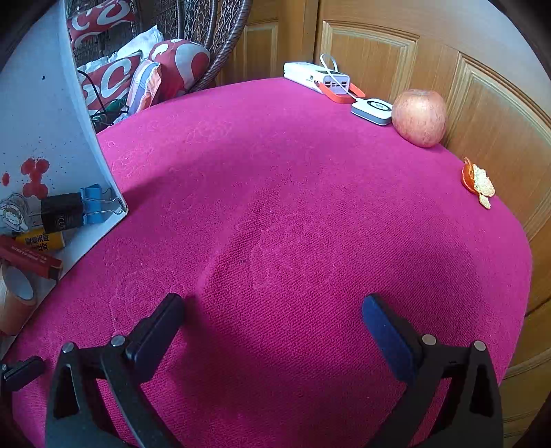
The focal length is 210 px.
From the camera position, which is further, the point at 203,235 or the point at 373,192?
the point at 373,192

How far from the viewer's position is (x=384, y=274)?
0.399ft

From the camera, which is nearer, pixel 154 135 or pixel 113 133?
pixel 154 135

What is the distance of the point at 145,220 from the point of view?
0.483 ft

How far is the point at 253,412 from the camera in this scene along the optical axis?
0.251 feet

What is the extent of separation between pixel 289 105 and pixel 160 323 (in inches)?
12.26

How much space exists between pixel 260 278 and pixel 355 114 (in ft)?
0.920

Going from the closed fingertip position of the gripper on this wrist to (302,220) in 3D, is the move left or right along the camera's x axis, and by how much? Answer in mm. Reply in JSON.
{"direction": "right", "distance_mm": 19}

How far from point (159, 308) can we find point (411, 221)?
18.3 centimetres

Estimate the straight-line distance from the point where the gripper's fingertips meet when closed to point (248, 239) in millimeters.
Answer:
38

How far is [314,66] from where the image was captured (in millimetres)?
338

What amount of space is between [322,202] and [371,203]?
0.041m

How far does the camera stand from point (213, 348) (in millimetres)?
97

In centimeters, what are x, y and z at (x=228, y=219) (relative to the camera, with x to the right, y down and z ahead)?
(-3.2, -1.0, 14.8)

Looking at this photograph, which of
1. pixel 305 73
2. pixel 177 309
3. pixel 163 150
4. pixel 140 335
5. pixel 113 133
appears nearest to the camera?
pixel 140 335

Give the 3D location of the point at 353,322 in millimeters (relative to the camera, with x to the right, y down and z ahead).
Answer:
(45, 50, 105)

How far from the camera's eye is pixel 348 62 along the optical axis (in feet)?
1.029

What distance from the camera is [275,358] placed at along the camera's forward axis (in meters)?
0.095

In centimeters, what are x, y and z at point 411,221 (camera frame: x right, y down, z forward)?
(11.2, -1.0, 14.7)

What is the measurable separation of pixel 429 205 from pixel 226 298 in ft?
0.614

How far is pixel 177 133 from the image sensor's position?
230mm

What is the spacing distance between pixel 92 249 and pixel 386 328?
0.689 ft

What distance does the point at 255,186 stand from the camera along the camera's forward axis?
16.7 cm

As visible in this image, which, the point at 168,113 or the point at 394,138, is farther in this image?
the point at 168,113

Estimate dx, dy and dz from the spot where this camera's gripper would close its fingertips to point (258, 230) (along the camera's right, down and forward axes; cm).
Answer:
(-1.1, -3.8, 1.2)

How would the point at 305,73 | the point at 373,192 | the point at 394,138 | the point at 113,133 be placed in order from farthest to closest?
the point at 305,73 → the point at 113,133 → the point at 394,138 → the point at 373,192

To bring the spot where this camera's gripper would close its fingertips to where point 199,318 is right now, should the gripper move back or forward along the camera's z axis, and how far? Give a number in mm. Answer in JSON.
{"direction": "back", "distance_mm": 23}
